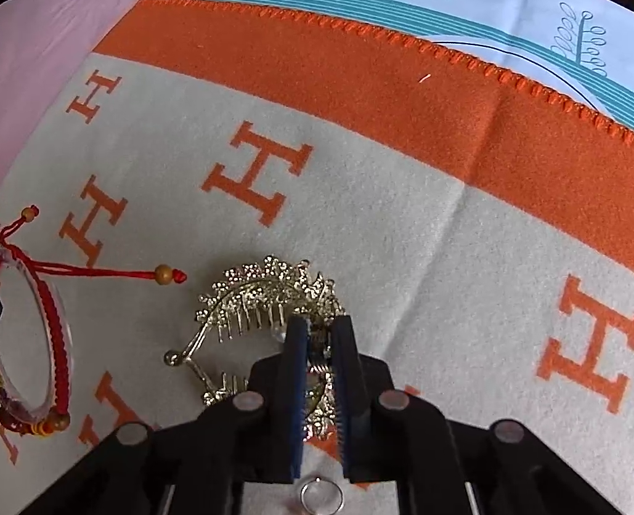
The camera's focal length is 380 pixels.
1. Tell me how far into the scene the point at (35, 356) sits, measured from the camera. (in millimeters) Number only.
174
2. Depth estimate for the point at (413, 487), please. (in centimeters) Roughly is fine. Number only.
6
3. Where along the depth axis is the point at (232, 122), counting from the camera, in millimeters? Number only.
190
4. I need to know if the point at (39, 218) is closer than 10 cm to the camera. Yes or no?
No
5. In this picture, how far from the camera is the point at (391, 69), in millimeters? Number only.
179
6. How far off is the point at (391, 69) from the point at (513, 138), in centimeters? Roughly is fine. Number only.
7
